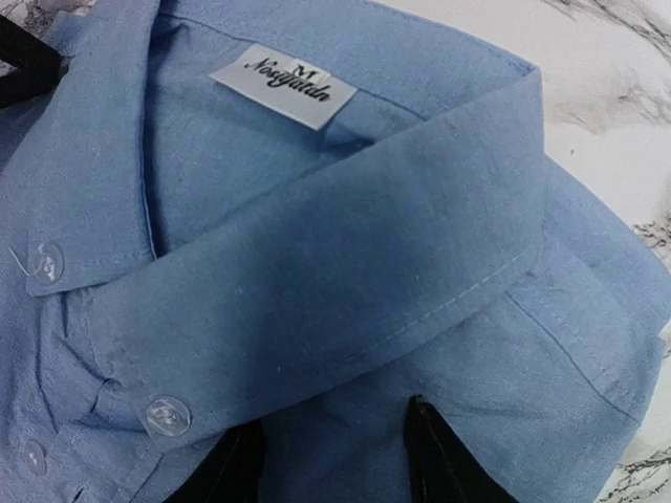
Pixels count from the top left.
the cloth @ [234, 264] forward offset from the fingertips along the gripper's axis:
0.7cm
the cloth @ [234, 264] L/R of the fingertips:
left
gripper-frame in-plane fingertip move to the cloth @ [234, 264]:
left by 2.2cm, up by 5.0cm
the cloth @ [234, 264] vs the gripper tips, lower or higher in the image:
higher
